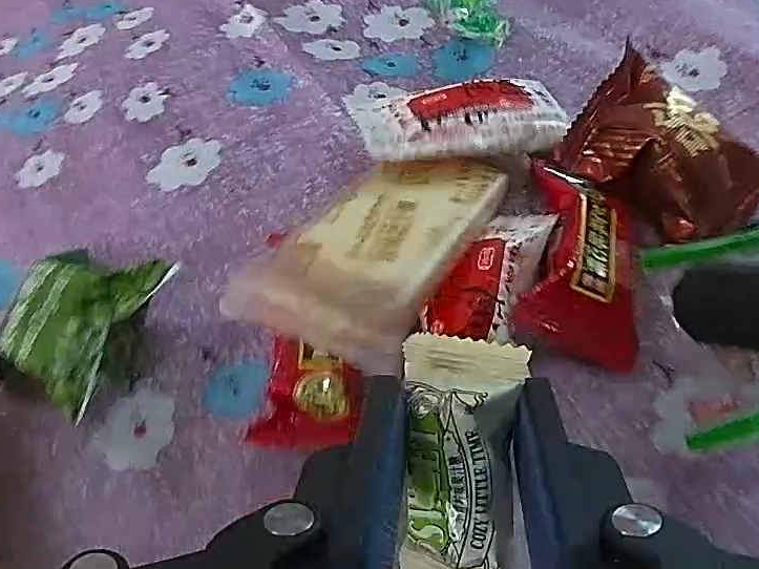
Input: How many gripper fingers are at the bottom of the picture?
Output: Two
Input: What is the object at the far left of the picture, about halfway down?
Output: A green wrapped snack or candy
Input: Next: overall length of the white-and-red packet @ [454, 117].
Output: Estimated 6.6 cm.
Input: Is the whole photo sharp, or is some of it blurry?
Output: Some of it is blurry
